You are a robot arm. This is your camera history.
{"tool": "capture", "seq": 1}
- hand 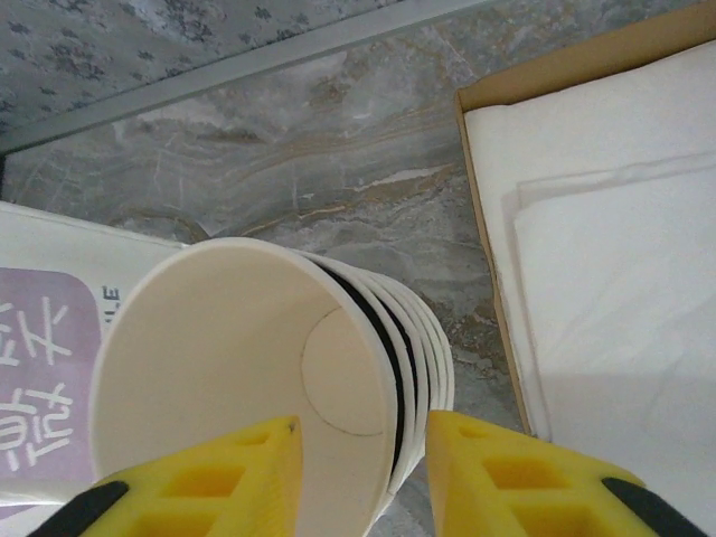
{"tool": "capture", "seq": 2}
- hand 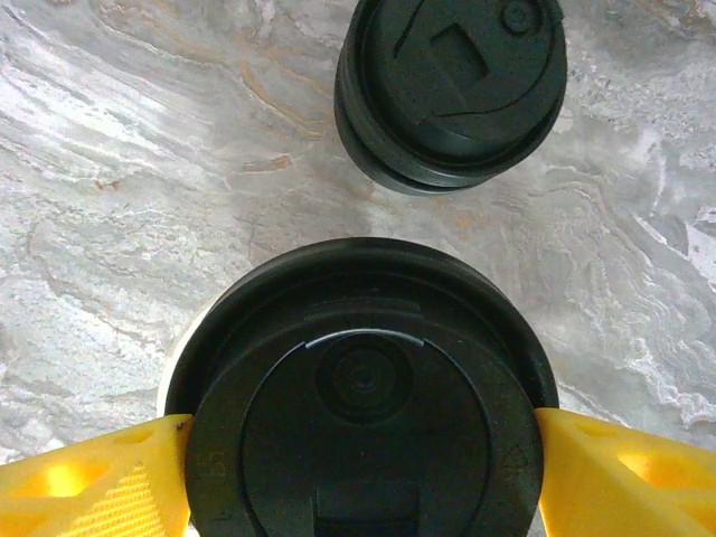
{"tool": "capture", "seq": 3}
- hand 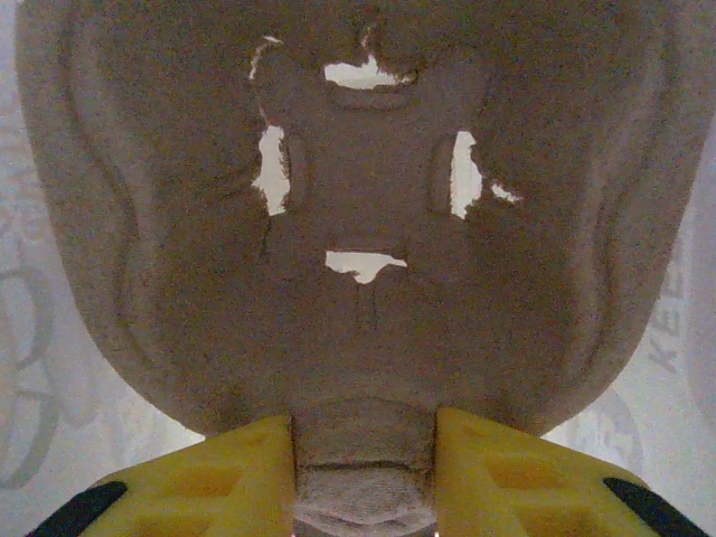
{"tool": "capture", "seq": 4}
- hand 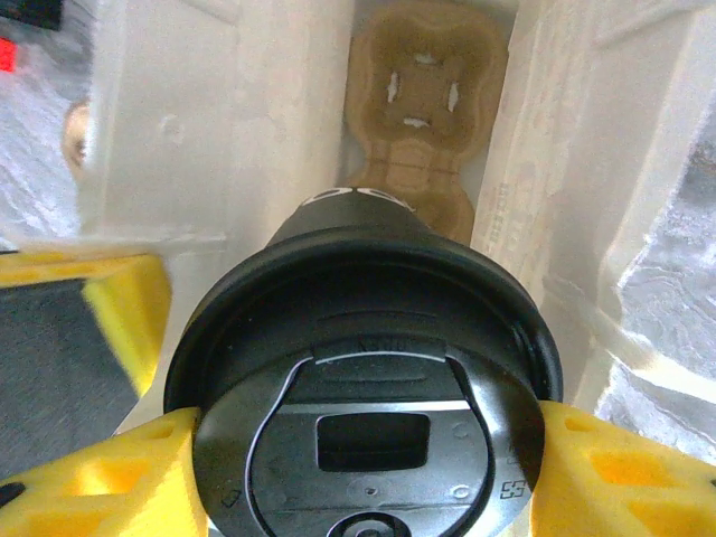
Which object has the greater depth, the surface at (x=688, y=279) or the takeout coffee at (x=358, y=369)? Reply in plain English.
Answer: From the camera's viewpoint, the farther of the surface at (x=688, y=279) and the takeout coffee at (x=358, y=369) is the surface at (x=688, y=279).
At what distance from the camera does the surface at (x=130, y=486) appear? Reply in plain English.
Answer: The range from the camera to the surface at (x=130, y=486) is 2.5 inches.
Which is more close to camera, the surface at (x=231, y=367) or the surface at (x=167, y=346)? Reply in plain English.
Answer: Measured from the camera, the closer of the surface at (x=231, y=367) and the surface at (x=167, y=346) is the surface at (x=231, y=367).
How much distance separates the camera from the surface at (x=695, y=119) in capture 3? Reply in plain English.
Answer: The surface at (x=695, y=119) in capture 3 appears at a camera distance of 2.6 inches.
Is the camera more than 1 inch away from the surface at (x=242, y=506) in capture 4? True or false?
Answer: True.
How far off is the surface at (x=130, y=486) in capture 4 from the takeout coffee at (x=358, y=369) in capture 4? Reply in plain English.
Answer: A straight line from the takeout coffee at (x=358, y=369) in capture 4 to the surface at (x=130, y=486) in capture 4 would be 1.5 inches long.
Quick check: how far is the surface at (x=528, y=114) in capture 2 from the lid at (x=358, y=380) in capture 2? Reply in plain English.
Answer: The direct distance between the surface at (x=528, y=114) in capture 2 and the lid at (x=358, y=380) in capture 2 works out to 4.9 inches.
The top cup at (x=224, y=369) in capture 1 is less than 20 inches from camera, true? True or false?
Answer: True.
